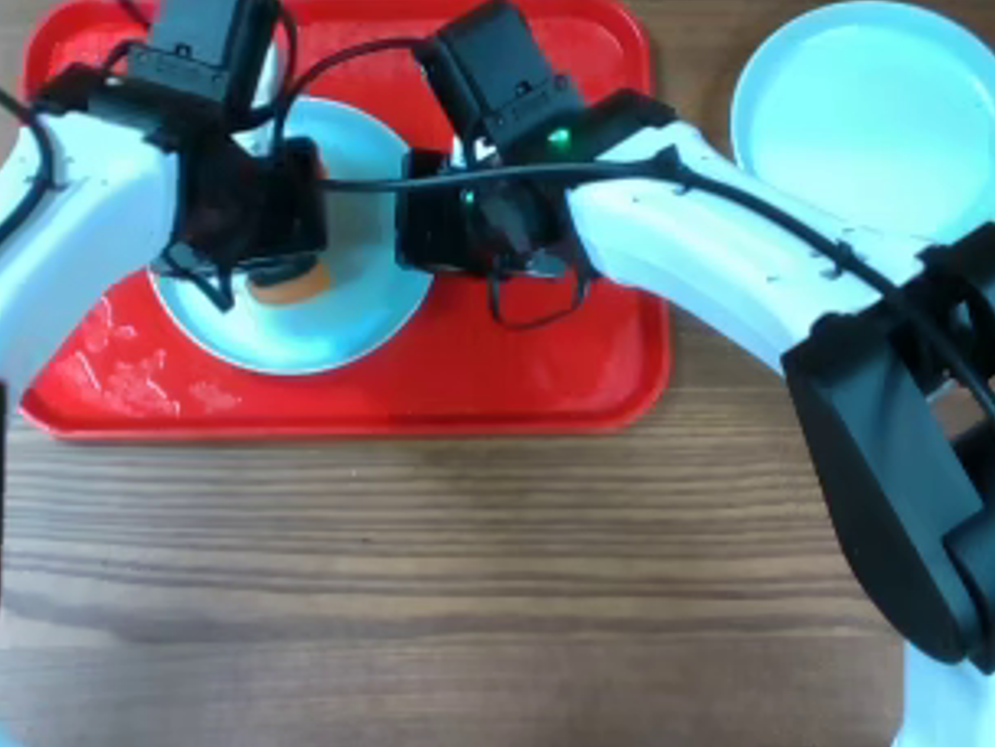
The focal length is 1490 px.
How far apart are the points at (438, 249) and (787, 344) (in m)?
0.33
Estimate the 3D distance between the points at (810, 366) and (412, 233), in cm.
37.4
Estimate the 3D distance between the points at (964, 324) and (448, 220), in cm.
35.9
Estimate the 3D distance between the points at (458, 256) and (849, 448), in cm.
37.8
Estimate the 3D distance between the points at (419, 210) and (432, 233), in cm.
1.5
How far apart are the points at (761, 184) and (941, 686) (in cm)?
21.1
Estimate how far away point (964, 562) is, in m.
0.49
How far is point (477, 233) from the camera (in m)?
0.81
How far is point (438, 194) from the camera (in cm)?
84.0
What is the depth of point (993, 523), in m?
0.49
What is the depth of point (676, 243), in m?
0.59
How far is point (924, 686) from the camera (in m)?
0.61
